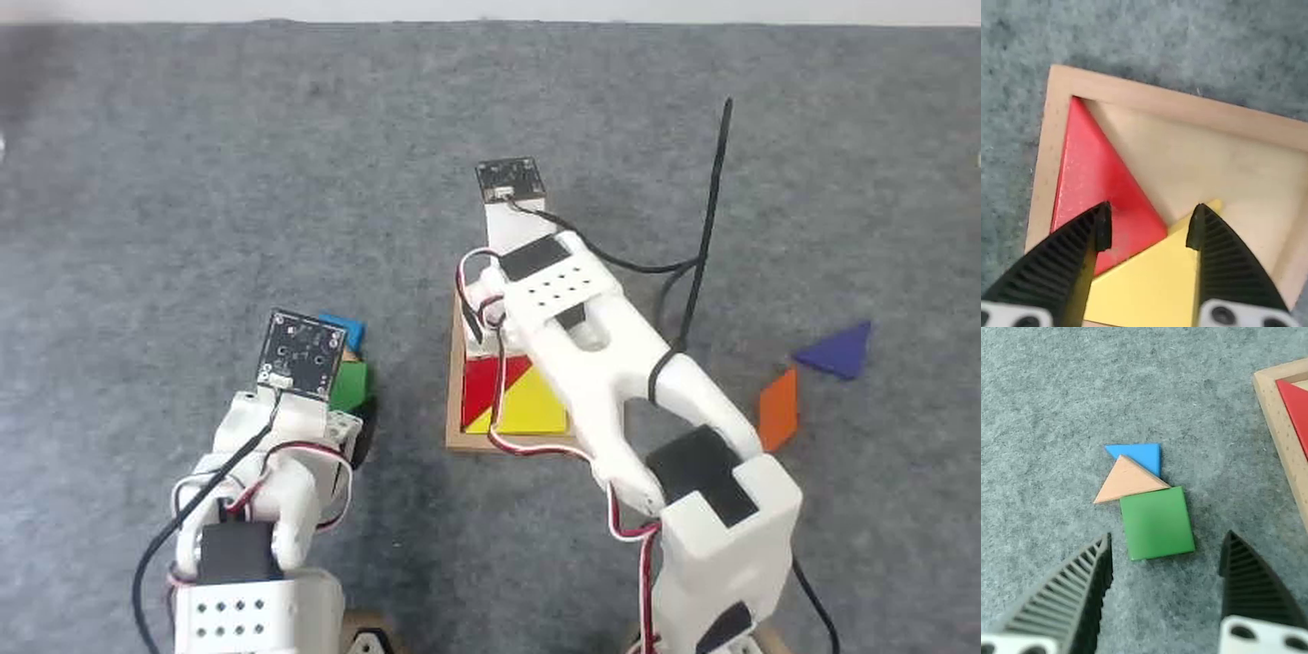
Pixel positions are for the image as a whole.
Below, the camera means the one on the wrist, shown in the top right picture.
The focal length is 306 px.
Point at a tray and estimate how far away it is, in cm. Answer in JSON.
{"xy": [1183, 105], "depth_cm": 12.0}
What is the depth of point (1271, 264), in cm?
13.9
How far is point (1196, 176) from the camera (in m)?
0.128
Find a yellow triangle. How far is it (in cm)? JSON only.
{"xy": [1149, 282], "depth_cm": 14.2}
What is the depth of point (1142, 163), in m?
0.129
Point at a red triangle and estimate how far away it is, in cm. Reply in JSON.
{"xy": [1091, 184], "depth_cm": 13.2}
